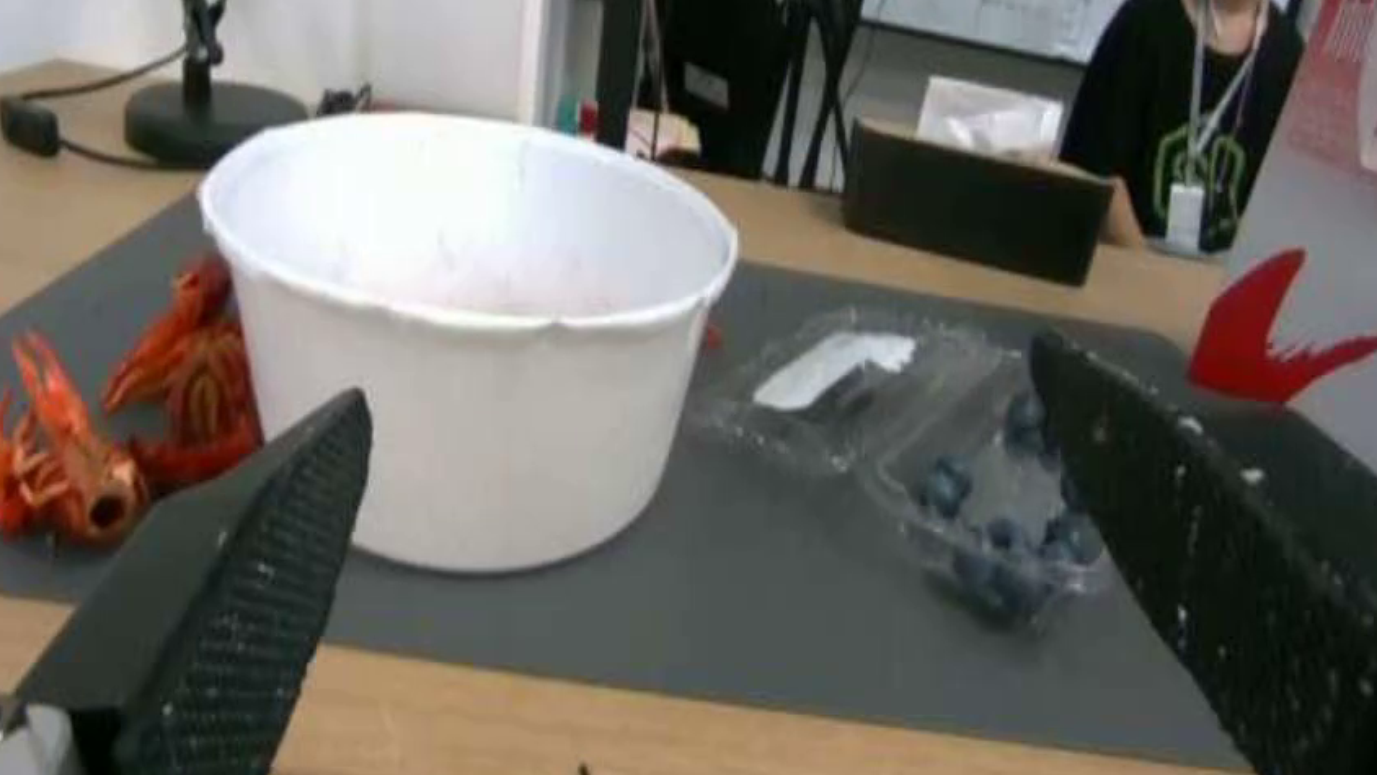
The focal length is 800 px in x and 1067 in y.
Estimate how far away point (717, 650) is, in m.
0.30
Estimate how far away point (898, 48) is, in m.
2.68
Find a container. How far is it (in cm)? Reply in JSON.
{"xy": [513, 283], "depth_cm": 45.6}
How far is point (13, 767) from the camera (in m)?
0.06
